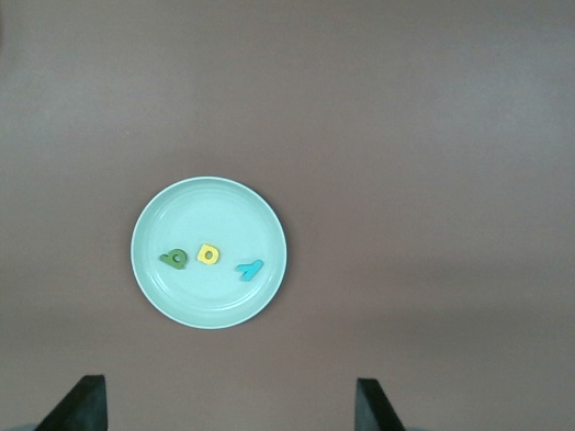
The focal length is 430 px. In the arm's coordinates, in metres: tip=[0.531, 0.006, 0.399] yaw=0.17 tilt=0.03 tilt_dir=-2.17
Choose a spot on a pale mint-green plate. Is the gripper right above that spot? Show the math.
Pale mint-green plate: pixel (214, 212)
Where the gripper would land: (258, 236)
Gap right in the picture ≈ -0.057 m
Gap up in the picture ≈ 0.032 m
Picture right, in the arm's axes = (cos(yaw), sin(yaw)) = (cos(0.17), sin(0.17)) = (0.986, 0.169)
Picture up, in the arm's axes = (-sin(yaw), cos(yaw)) = (-0.169, 0.986)
Move = gap right · picture right + gap up · picture up = -0.057 · (0.986, 0.169) + 0.032 · (-0.169, 0.986) = (-0.062, 0.022) m
Target = tip + move = (0.531, 0.006) + (-0.062, 0.022) = (0.469, 0.028) m
Length of the move = √((-0.062)² + 0.022²) = 0.066 m
Lined up (within 0.02 m)? 0.066 ≥ 0.02, so no
